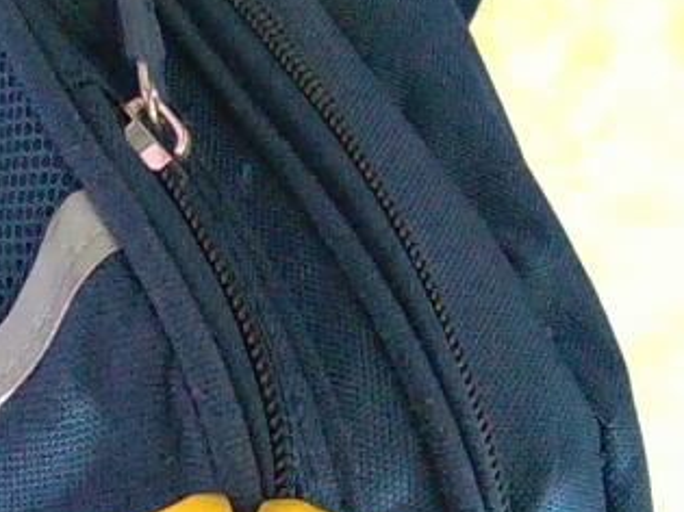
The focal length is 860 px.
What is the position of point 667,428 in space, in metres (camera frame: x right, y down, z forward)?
(0.082, 0.044, 0.230)

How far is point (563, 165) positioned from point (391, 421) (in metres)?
0.141

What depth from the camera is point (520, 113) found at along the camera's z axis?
23.8 centimetres

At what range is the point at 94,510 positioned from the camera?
0.116m

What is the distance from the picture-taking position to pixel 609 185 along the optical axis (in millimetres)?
236

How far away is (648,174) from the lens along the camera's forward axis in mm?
236

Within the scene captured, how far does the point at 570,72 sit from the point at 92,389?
17.1 cm

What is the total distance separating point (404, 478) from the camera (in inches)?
4.52

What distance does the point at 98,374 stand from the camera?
0.115 meters

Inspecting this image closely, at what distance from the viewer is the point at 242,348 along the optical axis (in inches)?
4.03

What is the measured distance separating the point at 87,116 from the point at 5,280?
3.0 centimetres

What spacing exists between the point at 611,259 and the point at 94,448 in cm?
16.0

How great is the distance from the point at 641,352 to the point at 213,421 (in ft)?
0.529

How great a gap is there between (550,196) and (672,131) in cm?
3.6

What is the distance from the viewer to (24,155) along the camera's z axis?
0.121 metres

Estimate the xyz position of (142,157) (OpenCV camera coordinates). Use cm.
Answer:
(-2.6, -1.3, 11.1)

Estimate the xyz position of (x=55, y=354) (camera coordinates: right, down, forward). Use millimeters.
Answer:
(-41, 14, 118)

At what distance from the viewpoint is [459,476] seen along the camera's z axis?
11.6cm
